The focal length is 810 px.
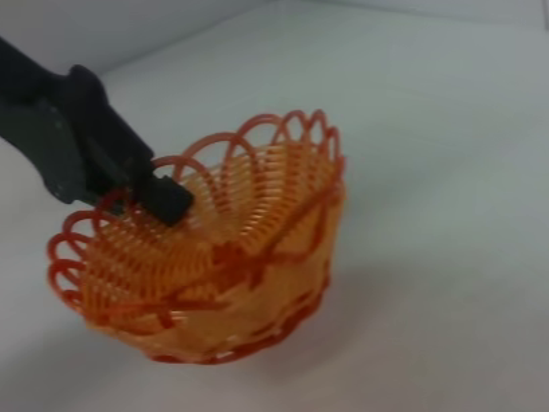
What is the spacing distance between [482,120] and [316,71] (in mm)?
205

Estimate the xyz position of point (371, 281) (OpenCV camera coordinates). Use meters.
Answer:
(0.047, 0.037, 0.392)

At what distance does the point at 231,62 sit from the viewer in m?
0.773

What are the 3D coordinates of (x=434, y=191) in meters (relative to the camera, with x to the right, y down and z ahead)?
(0.089, -0.008, 0.449)

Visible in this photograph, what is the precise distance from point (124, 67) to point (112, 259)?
52.3 centimetres

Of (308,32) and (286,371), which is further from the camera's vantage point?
(308,32)

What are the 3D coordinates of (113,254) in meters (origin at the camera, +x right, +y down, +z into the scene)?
(-0.075, 0.023, 0.382)

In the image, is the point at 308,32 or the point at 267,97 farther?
the point at 308,32

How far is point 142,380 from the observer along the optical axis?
37.7 centimetres

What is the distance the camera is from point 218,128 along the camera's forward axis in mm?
634

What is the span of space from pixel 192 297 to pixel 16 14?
603 mm

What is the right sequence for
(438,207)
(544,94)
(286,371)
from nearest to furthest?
(286,371), (438,207), (544,94)

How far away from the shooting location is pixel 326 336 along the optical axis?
0.364m

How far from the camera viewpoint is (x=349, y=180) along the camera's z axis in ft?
1.611

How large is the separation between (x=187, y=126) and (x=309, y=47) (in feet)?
0.517

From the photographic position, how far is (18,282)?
0.502m

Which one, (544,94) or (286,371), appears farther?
(544,94)

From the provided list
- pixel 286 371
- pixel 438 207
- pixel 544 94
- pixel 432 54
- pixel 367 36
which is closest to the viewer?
pixel 286 371

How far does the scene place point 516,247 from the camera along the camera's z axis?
0.380m

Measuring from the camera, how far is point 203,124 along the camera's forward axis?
25.71 inches

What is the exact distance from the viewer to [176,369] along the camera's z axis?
37.6 centimetres

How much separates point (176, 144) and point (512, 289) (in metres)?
0.341

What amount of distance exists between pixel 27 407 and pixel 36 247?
172 millimetres
